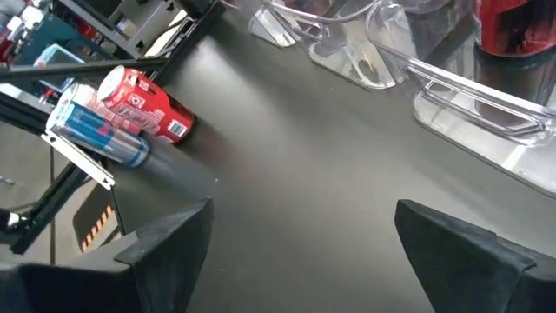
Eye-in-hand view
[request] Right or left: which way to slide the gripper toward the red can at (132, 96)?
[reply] left
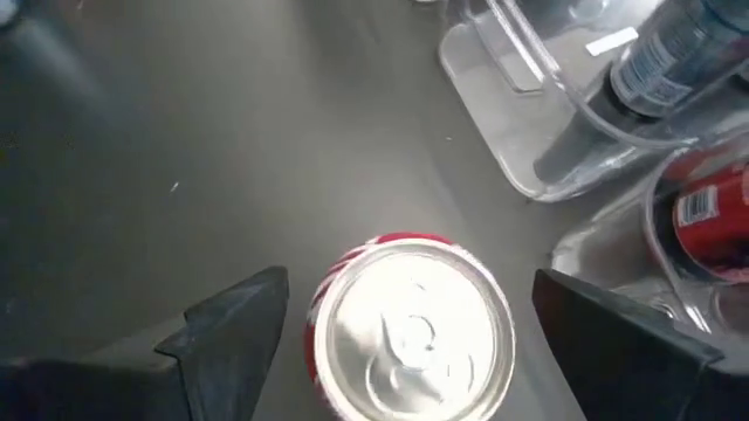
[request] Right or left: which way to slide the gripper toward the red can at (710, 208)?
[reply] right
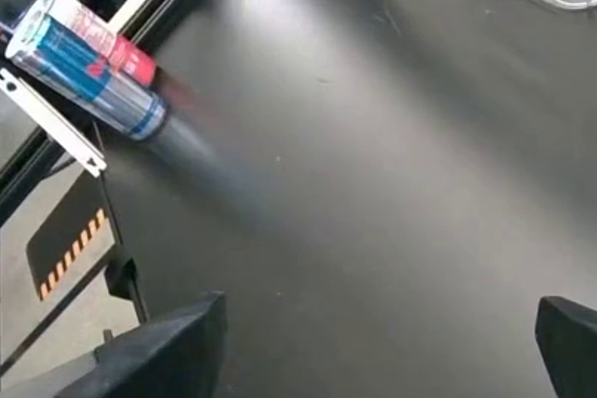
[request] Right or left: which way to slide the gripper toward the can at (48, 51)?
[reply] left
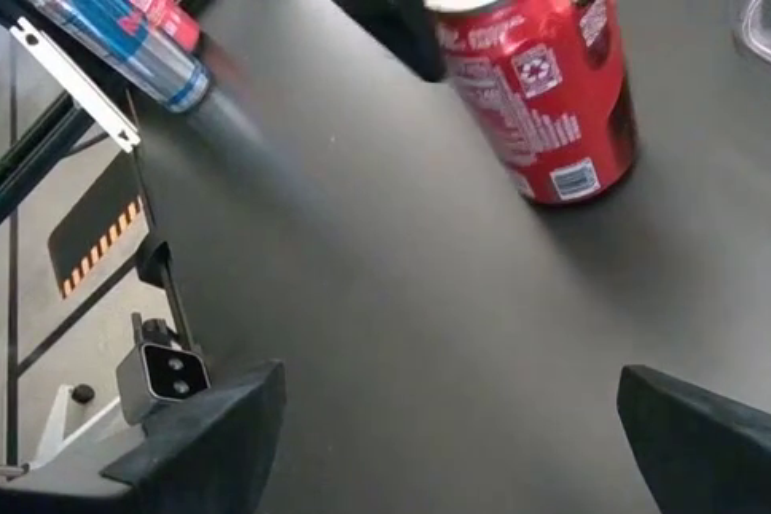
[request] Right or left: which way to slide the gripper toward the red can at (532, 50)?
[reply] right
